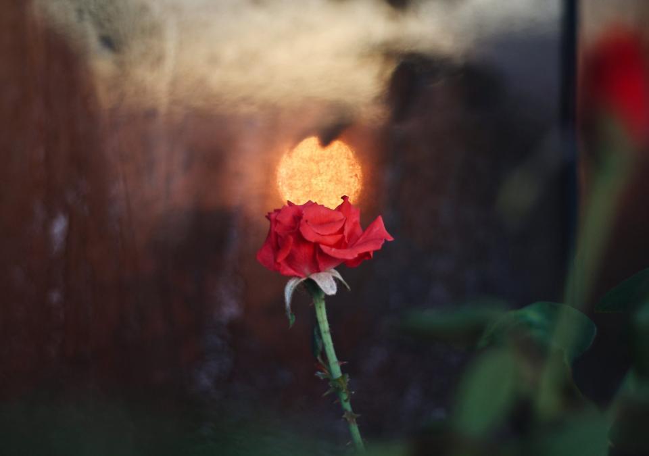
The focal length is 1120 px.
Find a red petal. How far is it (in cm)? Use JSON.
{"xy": [351, 221], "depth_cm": 62.5}
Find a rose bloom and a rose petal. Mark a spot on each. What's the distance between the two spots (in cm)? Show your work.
Rose bloom: pixel (319, 238), depth ≈ 60.5 cm
Rose petal: pixel (363, 242), depth ≈ 62.2 cm
Offset across the image ≈ 2.4 cm
Depth offset = 62.2 - 60.5 = 1.7 cm
Distance = √(offset across the image² + depth offset²) = √(2.4² + 1.7²) = 2.9 cm
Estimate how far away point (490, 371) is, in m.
0.50
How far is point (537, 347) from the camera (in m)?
0.56
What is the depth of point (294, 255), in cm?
61.0
